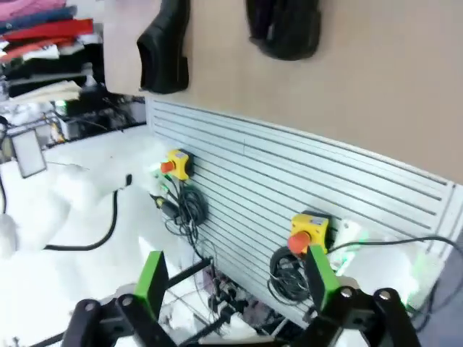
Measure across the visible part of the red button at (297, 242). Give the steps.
Actual size ≈ 4.9 cm
Endpoints: (290, 250), (307, 233)
Size in the image = √((307 − 290)² + (250 − 233)²) = 24 px
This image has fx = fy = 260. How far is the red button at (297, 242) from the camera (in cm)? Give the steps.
Depth = focal length × actual size ÷ size in the image = 260 × 4.9 ÷ 24 = 53.1 cm
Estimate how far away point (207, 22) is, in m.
0.438
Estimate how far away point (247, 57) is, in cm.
40.7
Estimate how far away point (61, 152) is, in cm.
138.2
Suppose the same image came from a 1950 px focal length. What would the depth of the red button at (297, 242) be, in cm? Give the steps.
Depth = focal length × actual size ÷ size in the image = 1950 × 4.9 ÷ 24 = 398.1 cm
